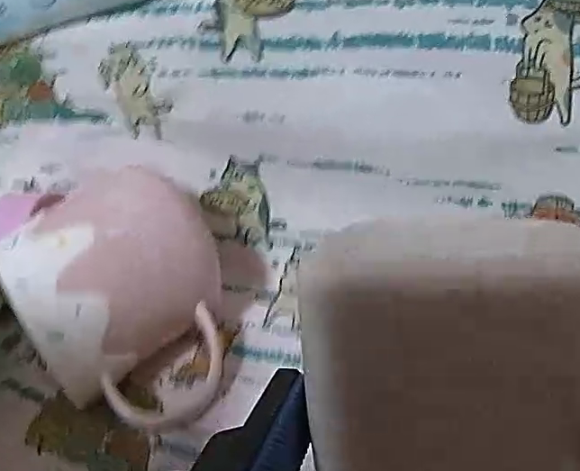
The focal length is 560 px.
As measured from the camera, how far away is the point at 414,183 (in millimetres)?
250

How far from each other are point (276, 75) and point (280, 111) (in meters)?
0.017

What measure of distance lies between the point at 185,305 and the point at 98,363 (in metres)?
0.048

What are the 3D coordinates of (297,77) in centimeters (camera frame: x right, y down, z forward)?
(0.1, -6.9, 23.8)

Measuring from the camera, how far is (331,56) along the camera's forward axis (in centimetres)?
22.8

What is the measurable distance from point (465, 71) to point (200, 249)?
0.445 ft

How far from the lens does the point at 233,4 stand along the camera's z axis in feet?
0.757

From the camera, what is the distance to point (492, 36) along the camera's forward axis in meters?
0.200

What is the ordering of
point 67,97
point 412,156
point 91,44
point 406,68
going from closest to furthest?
point 406,68, point 412,156, point 91,44, point 67,97

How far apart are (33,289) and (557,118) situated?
0.224m

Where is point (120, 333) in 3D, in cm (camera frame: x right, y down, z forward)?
(-7.2, 3.9, 22.1)

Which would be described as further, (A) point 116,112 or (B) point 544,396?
(A) point 116,112

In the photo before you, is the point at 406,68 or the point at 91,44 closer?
the point at 406,68

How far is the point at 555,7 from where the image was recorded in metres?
0.184

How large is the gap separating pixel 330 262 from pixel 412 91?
0.146 meters

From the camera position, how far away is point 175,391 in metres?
0.245

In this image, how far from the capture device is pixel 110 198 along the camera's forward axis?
23.4 centimetres

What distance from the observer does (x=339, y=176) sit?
26.1 centimetres

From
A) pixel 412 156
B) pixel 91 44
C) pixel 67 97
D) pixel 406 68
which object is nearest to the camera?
pixel 406 68

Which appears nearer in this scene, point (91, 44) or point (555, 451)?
point (555, 451)

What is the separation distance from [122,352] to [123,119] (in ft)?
0.405

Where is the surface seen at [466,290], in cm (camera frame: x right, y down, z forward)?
(3.0, 1.0, 9.1)

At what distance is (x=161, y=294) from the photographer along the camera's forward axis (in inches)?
9.10
